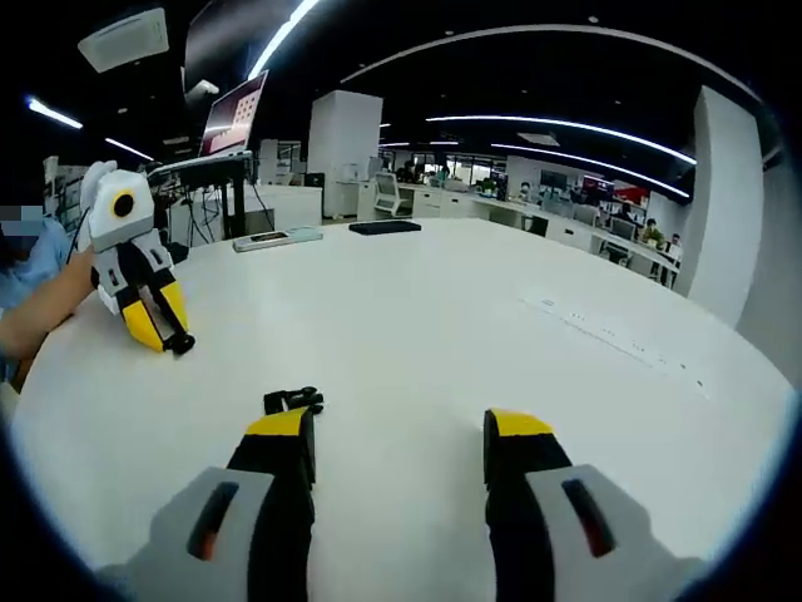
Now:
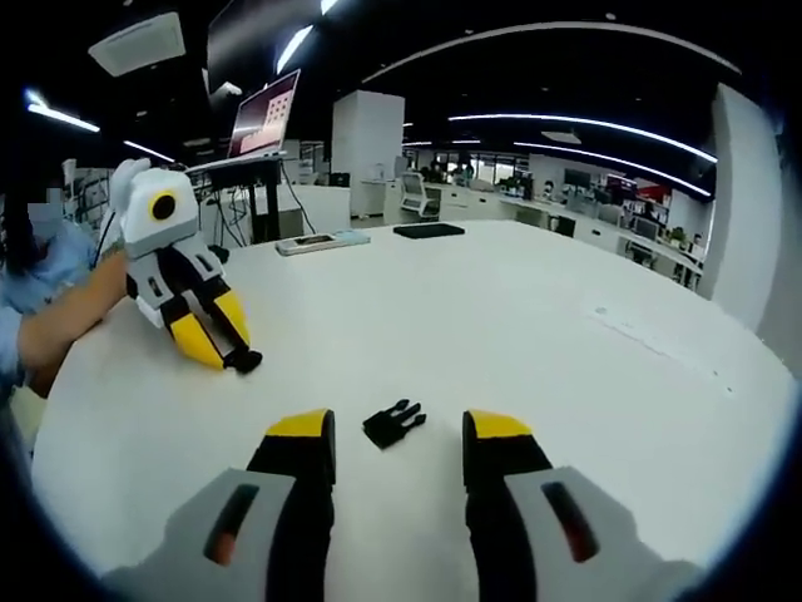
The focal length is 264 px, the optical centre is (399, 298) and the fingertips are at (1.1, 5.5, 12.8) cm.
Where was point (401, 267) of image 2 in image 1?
[353, 264]
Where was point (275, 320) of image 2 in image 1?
[226, 312]
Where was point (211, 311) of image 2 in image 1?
[158, 300]
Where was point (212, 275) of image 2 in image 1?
[161, 267]
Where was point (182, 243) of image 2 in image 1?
[139, 239]
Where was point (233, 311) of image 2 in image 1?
[175, 299]
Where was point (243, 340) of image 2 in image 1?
[182, 326]
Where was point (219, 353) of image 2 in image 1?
[161, 337]
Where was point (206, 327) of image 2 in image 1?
[151, 314]
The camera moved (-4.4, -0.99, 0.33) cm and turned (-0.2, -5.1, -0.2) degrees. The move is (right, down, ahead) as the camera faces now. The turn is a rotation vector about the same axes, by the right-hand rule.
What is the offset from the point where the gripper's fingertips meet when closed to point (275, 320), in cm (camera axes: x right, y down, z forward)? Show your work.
Same point in image 1: (226, 312)
Lens distortion: too large to triangulate
Depth ≈ 21.6 cm
Right of the camera ≈ -11.1 cm
Down from the camera ≈ 2.0 cm
From the fingertips = (right, down, depth) − fingertips = (-11.1, 2.0, 21.6) − (1.1, 5.5, 12.8) = (-12.2, -3.5, 8.8) cm
Is that point where the fingertips would close? no
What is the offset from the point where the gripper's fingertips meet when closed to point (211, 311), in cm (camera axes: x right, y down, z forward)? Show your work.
Same point in image 1: (158, 300)
Lens distortion: too large to triangulate
Depth ≈ 16.4 cm
Right of the camera ≈ -14.4 cm
Down from the camera ≈ 1.0 cm
From the fingertips = (right, down, depth) − fingertips = (-14.4, 1.0, 16.4) − (1.1, 5.5, 12.8) = (-15.5, -4.5, 3.6) cm
Is that point where the fingertips would close? no
